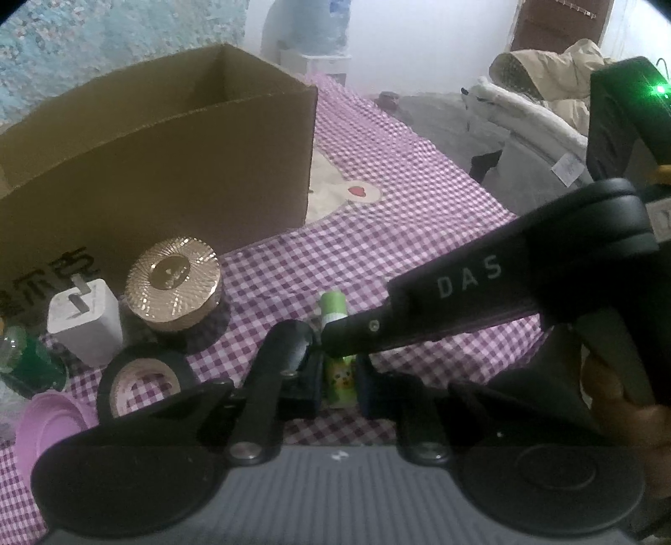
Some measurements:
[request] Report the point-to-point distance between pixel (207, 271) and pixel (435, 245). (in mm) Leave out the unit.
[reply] 183
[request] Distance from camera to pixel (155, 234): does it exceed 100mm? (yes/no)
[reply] yes
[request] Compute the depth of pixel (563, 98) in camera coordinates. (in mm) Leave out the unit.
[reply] 495
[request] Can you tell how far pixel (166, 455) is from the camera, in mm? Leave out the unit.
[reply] 51
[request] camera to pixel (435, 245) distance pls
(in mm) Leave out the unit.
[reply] 257
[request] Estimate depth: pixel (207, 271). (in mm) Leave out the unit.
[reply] 162
